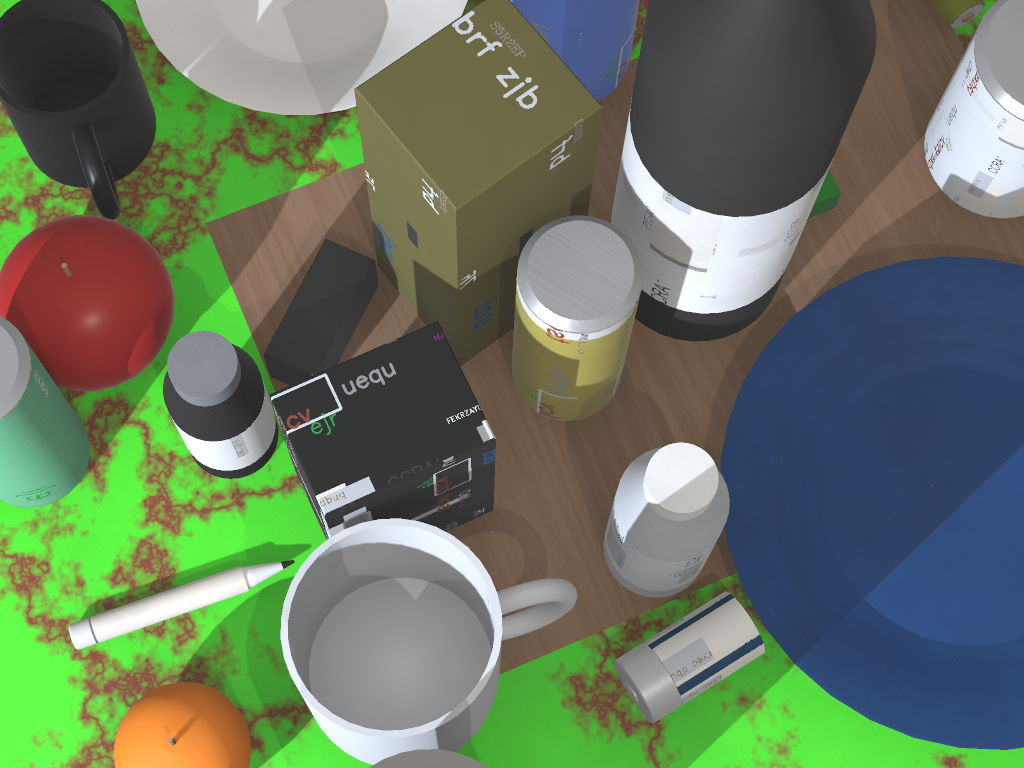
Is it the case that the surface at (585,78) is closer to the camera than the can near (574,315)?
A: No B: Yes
A
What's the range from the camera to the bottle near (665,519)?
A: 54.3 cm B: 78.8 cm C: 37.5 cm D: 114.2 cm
B
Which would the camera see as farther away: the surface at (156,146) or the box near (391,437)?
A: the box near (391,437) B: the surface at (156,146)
B
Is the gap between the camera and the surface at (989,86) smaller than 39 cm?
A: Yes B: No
B
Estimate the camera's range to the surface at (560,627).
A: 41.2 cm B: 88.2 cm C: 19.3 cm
B
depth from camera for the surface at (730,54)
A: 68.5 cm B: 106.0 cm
A
